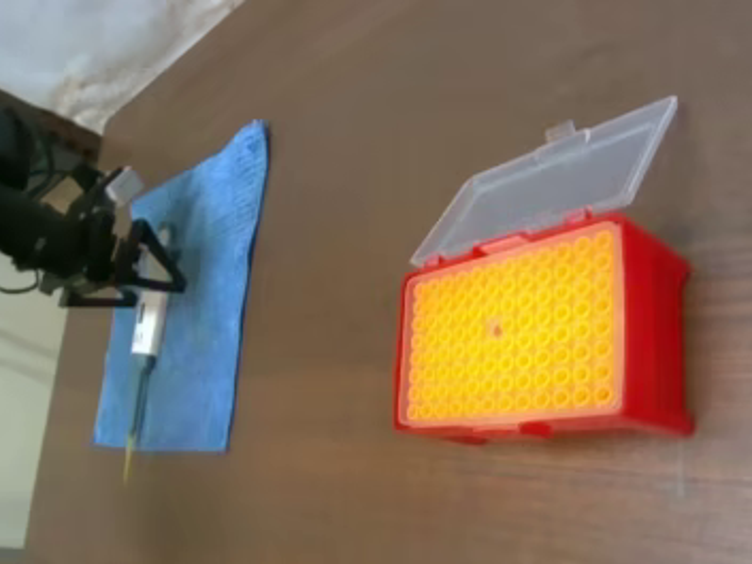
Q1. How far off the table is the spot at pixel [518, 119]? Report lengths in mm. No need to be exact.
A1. 0mm

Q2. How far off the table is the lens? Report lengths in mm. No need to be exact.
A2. 307mm

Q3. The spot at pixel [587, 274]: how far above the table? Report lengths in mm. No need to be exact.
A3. 58mm

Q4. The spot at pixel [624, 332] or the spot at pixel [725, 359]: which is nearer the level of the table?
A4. The spot at pixel [725, 359]

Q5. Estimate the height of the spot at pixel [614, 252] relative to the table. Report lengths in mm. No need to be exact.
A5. 57mm

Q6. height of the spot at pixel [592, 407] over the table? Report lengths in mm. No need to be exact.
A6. 59mm

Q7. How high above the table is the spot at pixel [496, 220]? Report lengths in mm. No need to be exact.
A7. 16mm

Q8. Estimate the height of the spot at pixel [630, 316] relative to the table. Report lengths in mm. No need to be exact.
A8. 55mm

